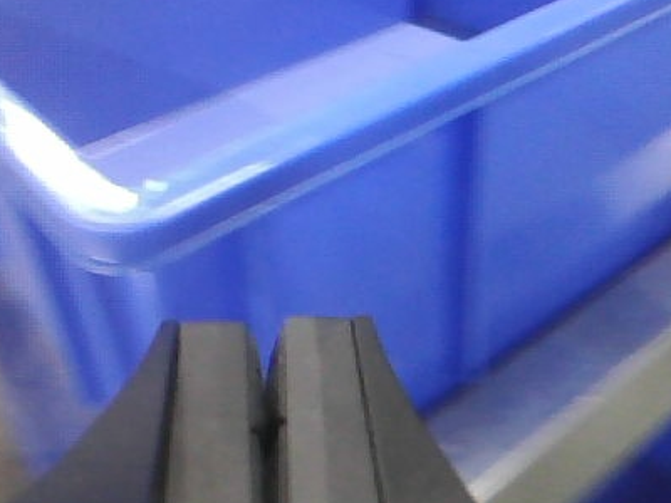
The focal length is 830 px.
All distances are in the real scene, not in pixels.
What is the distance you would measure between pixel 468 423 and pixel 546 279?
0.077m

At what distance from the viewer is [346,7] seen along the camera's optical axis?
2.166 feet

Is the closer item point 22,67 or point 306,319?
point 306,319

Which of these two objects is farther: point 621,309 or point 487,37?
point 621,309

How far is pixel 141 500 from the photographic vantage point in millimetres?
78

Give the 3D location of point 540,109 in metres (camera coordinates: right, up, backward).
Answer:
(0.078, 0.055, -0.321)

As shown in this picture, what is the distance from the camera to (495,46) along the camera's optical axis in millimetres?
282

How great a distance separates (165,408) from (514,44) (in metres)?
0.221

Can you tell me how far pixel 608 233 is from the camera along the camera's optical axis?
0.405m

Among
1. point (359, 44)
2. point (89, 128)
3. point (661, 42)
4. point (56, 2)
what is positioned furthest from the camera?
point (359, 44)

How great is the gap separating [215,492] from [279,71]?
582 mm

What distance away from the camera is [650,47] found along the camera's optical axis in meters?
0.355

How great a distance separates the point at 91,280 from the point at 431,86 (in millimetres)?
126

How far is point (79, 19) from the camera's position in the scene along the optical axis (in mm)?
515

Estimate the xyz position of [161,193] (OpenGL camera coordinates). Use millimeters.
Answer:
(-47, 15, -219)

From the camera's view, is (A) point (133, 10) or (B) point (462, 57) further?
(A) point (133, 10)

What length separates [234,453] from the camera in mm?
91

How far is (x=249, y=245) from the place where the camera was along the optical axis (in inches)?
9.81

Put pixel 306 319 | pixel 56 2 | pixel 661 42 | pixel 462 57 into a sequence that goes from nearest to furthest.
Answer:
pixel 306 319, pixel 462 57, pixel 661 42, pixel 56 2

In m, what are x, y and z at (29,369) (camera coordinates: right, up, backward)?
(-0.153, -0.059, -0.410)

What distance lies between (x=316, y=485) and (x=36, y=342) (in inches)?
14.68

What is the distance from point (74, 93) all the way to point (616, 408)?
37.6cm

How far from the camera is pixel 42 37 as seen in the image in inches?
19.87
